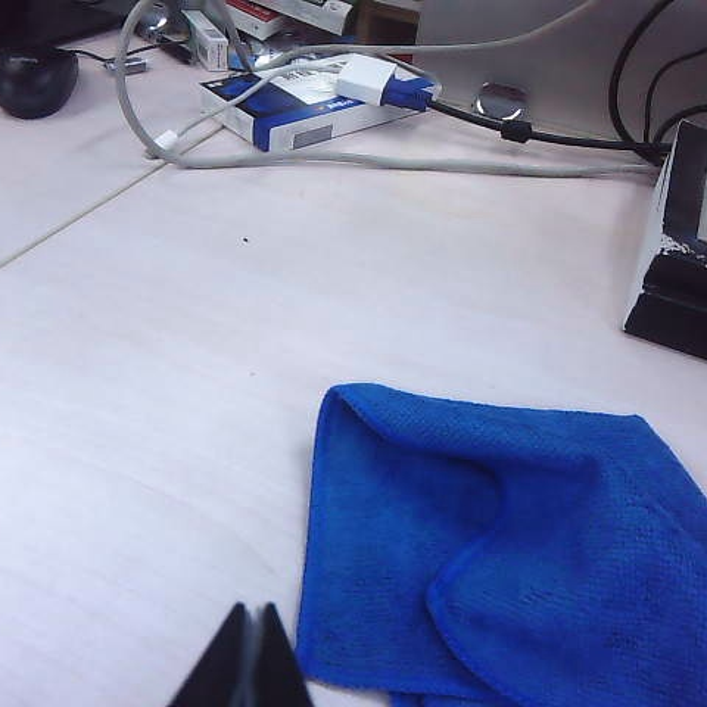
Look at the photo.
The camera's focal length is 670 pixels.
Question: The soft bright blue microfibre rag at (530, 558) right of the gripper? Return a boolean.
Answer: True

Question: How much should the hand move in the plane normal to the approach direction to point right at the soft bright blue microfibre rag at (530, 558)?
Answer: Right: 82mm, then down: 102mm

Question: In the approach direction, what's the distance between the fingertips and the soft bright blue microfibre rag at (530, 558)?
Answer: Approx. 101mm

